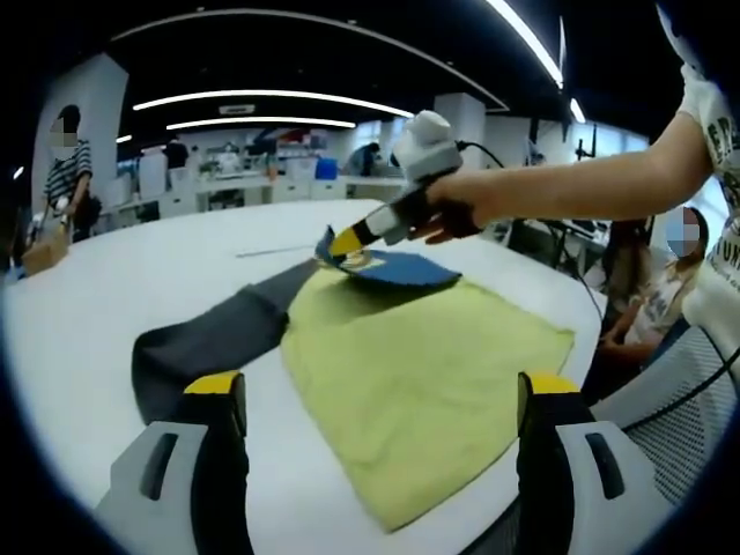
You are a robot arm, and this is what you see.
**Now find how far the yellow-green cloth template seen at (428, 370) is from the garment seen at (399, 268).**
They're about 9.8 inches apart.

**depth of the garment seen at (399, 268)**
Roughly 18.2 inches from the viewpoint.

**Compute the depth difference, the point at (398, 157) minus the point at (408, 481).**
By about 4.5 inches.

**Depth of the yellow-green cloth template seen at (428, 370) from the viewer?**
Around 9.5 inches.

**So is the point at (249, 389) further from the camera than 10 inches, would you say? (Y/N)**
N

**What's the z-distance of the point at (383, 108) from the camera?**
Looks like 186.7 inches.

**I'm checking: the point at (437, 298) further than 8.6 inches from the camera? (Y/N)**
Y

